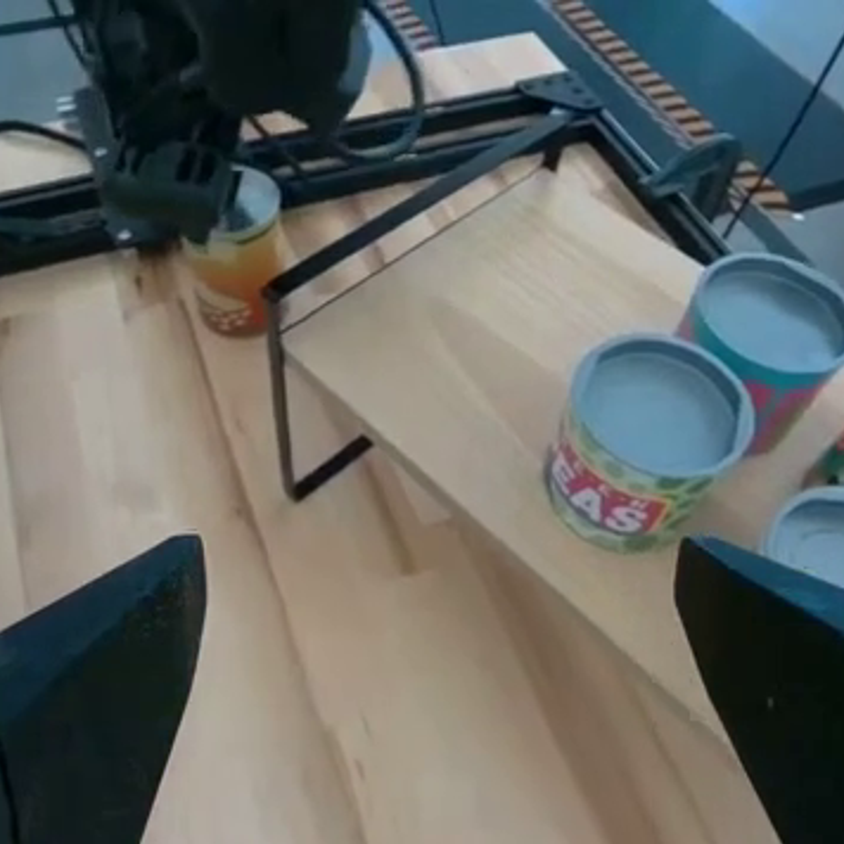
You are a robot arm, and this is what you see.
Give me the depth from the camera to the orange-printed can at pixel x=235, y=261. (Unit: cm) ~49.4 cm
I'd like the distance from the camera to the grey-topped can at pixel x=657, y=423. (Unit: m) ~0.274 m
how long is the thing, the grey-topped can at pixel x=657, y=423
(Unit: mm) ~81 mm
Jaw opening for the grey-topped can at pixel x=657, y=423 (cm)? ~5.8 cm
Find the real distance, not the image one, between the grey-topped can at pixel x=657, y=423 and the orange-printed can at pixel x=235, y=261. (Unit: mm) ~310 mm
